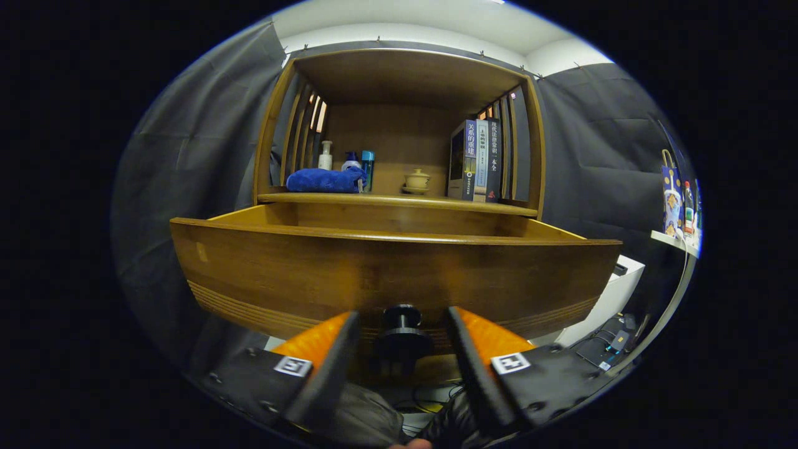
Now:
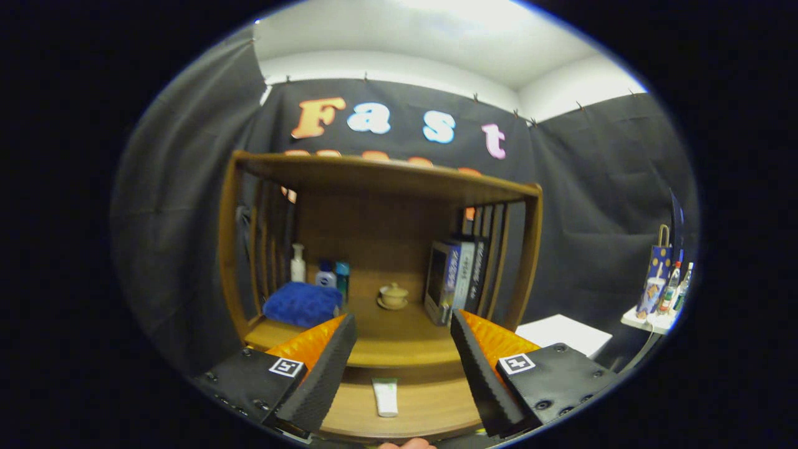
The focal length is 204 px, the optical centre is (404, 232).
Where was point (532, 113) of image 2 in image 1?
[538, 71]
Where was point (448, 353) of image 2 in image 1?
[477, 203]
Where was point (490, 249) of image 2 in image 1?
[503, 130]
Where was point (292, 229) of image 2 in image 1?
[322, 132]
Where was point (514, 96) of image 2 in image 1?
[522, 58]
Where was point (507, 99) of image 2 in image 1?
[514, 59]
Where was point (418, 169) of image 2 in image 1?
[432, 51]
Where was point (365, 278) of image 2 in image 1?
[390, 169]
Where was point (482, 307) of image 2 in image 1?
[504, 177]
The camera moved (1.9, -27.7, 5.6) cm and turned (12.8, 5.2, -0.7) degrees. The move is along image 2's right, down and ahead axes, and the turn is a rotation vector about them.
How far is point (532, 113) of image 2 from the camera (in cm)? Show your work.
In image 1: (538, 71)
Lens distortion: too large to triangulate
Depth by eye ≈ 145.9 cm
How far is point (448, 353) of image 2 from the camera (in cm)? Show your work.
In image 1: (477, 203)
Lens distortion: too large to triangulate
Depth by eye ≈ 36.3 cm
